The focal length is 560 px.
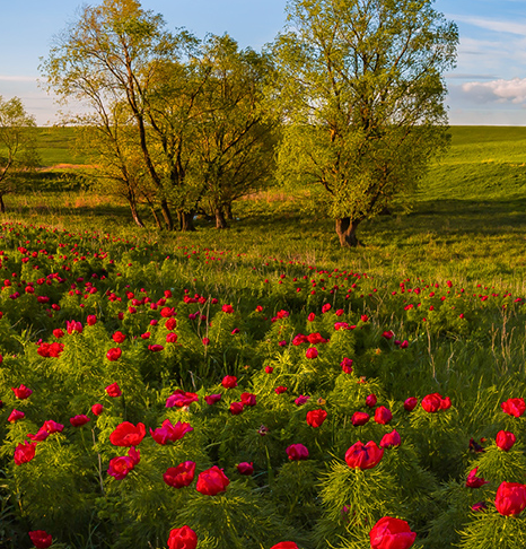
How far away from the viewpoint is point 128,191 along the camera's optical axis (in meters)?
28.3

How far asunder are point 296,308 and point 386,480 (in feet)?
18.4

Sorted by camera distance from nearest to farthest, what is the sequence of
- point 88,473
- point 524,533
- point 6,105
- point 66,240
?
point 524,533
point 88,473
point 66,240
point 6,105

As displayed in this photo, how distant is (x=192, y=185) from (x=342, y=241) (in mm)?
7583

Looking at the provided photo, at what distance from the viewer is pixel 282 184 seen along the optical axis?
23.5 metres

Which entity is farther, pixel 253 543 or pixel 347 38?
pixel 347 38

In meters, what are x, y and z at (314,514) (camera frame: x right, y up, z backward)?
(0.27, -1.26, -2.89)

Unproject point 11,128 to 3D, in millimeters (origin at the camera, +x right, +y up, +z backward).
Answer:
(-16077, 9303, -36170)

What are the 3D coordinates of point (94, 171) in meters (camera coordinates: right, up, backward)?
(-8.61, 5.23, -28.79)

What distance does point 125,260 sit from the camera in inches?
347

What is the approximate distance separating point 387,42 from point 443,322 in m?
17.0

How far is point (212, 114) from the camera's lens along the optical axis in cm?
2729

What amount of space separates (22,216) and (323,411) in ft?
92.2

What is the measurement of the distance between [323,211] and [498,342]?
17663mm

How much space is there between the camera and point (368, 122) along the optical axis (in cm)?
2242

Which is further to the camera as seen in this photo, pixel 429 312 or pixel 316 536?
pixel 429 312

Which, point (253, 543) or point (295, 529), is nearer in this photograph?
point (253, 543)

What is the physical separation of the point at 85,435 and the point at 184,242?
19321mm

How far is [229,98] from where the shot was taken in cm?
2738

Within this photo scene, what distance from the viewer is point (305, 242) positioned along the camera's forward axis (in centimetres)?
2404

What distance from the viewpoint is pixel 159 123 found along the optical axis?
86.2 ft

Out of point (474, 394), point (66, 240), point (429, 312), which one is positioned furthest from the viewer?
point (66, 240)

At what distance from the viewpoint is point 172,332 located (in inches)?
188
